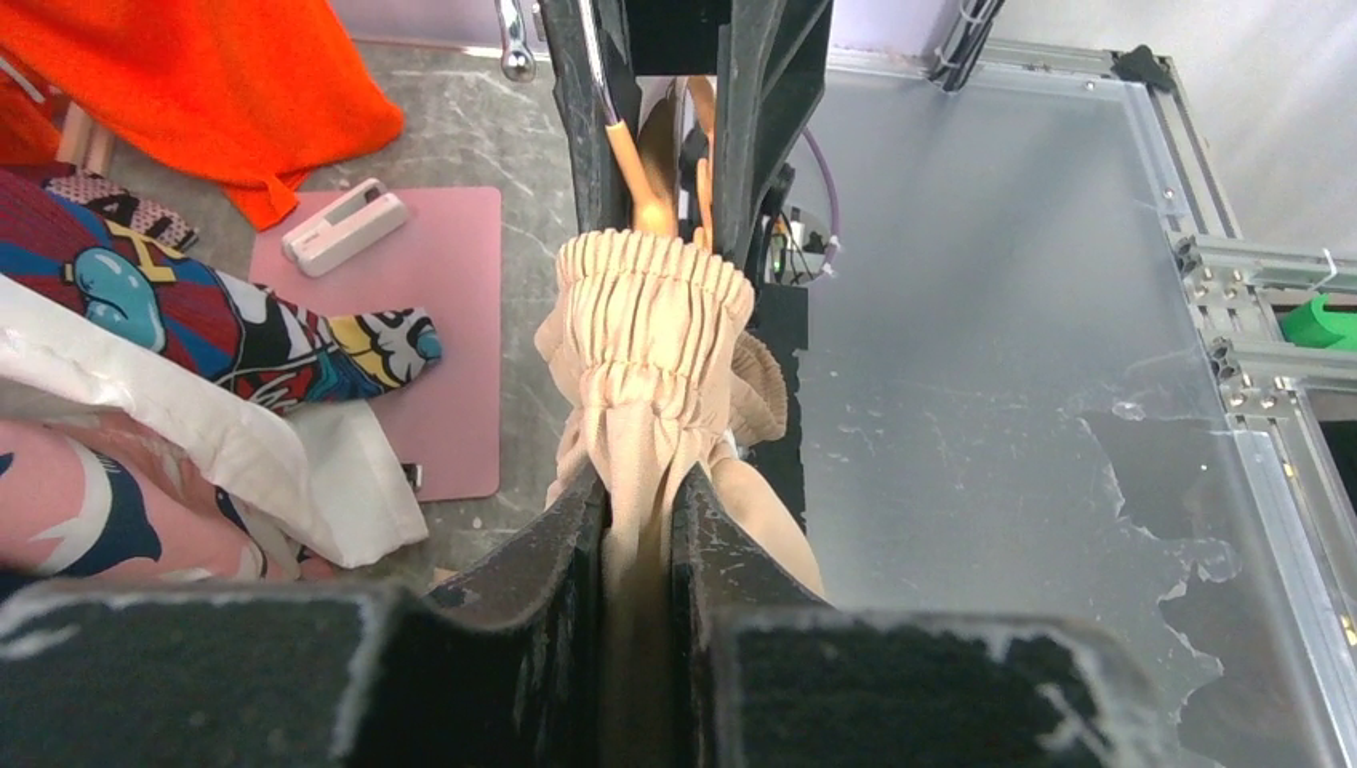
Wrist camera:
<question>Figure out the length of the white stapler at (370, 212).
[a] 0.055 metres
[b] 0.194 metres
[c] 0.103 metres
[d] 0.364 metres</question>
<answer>c</answer>
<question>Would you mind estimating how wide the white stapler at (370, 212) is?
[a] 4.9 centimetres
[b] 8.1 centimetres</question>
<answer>a</answer>
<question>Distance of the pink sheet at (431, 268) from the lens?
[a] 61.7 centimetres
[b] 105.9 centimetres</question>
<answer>a</answer>
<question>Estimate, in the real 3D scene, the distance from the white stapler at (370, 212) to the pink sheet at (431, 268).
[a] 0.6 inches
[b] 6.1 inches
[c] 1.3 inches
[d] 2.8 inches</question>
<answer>d</answer>
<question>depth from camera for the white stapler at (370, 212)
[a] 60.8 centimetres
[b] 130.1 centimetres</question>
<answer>a</answer>
